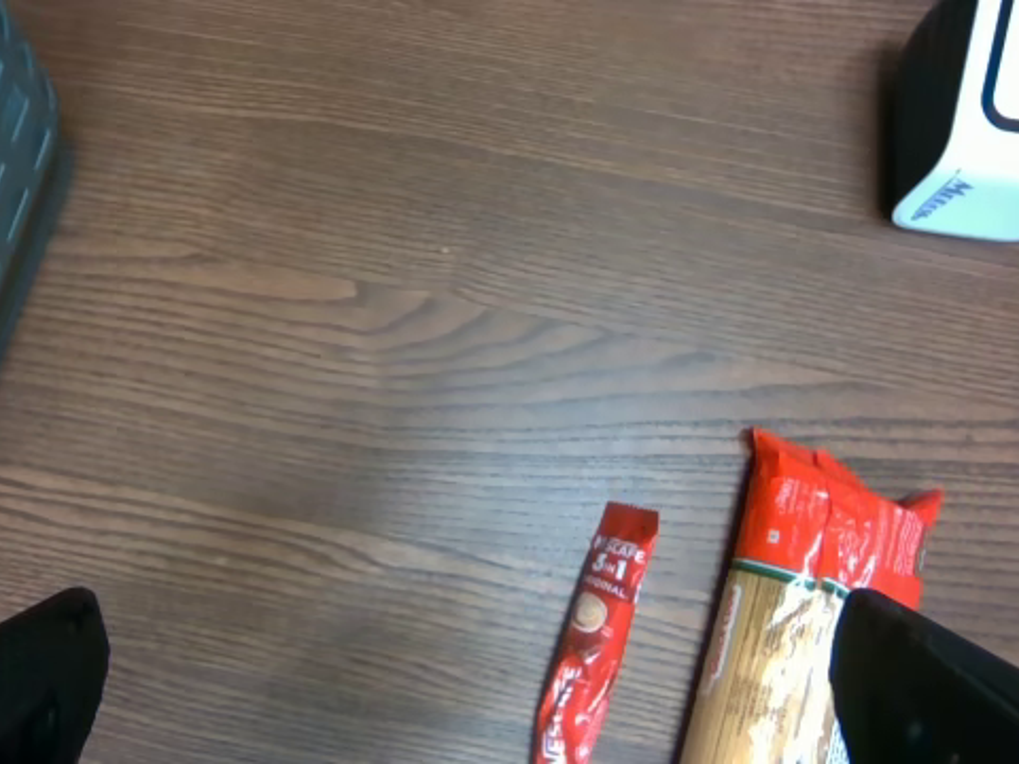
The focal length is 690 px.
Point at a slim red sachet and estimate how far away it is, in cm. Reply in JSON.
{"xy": [572, 714], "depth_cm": 30.5}
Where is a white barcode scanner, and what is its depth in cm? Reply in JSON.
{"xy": [1015, 94], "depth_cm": 32.0}
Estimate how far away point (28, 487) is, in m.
0.32
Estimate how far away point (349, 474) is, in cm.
33.3
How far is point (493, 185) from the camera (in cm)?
37.1
